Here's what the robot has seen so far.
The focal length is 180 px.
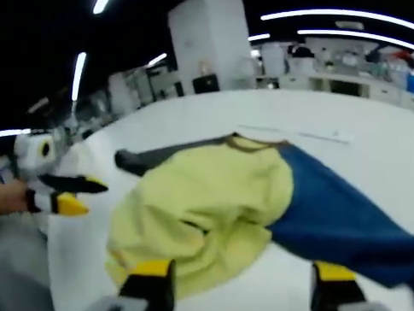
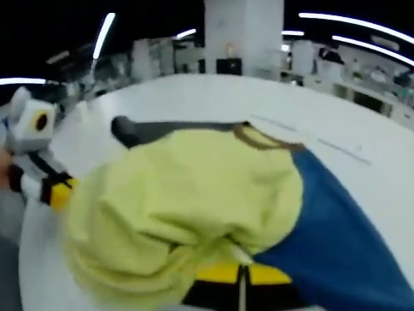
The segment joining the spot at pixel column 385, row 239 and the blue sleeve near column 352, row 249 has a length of 5.4 centimeters.
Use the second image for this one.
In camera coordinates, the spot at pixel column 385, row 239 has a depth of 10.0 centimeters.
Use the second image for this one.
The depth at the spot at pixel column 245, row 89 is 66.3 centimeters.
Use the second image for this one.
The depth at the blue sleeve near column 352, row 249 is 10.6 centimeters.
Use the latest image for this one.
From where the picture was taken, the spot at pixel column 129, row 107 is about 63.3 centimeters away.
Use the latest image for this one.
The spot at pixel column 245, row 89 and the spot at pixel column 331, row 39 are 523.8 centimeters apart.
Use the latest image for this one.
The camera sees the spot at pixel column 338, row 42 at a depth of 335.2 centimeters.
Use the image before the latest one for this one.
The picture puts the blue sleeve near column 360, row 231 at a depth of 11.6 centimeters.
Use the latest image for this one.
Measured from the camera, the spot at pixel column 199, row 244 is 13.5 centimeters away.
